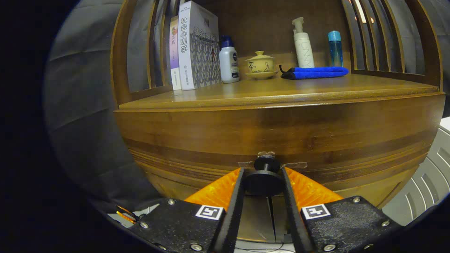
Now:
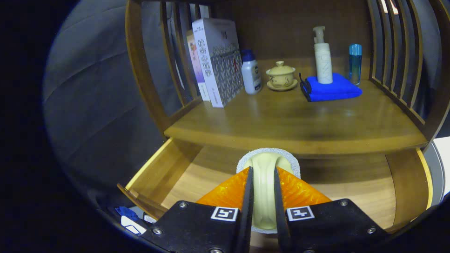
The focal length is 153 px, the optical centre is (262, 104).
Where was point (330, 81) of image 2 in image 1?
[312, 66]
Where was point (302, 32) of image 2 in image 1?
[281, 29]
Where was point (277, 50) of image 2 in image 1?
[256, 46]
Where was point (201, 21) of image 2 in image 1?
[189, 2]
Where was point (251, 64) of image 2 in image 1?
[229, 49]
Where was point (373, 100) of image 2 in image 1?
[363, 77]
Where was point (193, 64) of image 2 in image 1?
[170, 48]
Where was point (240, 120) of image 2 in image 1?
[212, 91]
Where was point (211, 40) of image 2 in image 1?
[194, 20]
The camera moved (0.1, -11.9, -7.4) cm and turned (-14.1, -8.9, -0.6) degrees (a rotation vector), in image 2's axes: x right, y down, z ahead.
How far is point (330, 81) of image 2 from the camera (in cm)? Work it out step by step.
In image 1: (312, 66)
Lens distortion: too large to triangulate
Estimated depth: about 38.9 cm
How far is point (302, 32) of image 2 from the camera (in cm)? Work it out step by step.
In image 1: (281, 29)
Lens distortion: too large to triangulate
Estimated depth: about 41.3 cm
